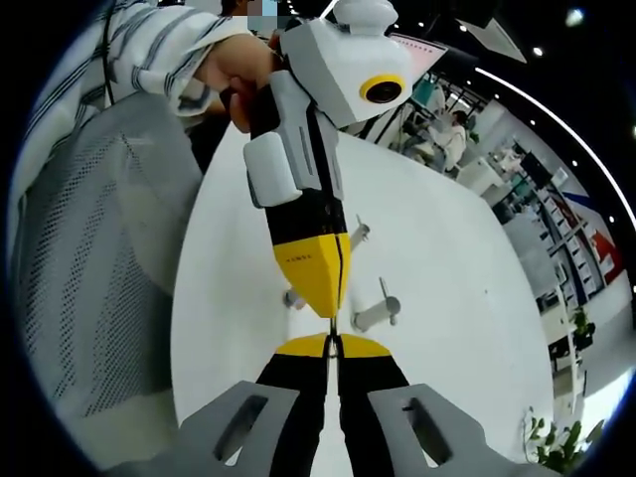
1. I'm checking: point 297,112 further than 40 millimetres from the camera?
yes
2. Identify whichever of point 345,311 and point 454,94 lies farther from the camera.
point 454,94
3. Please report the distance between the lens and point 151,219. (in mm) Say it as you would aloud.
one hundred seventy-three millimetres
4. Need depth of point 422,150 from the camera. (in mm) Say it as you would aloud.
one thousand seven hundred ninety-one millimetres
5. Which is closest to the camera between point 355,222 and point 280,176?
point 280,176
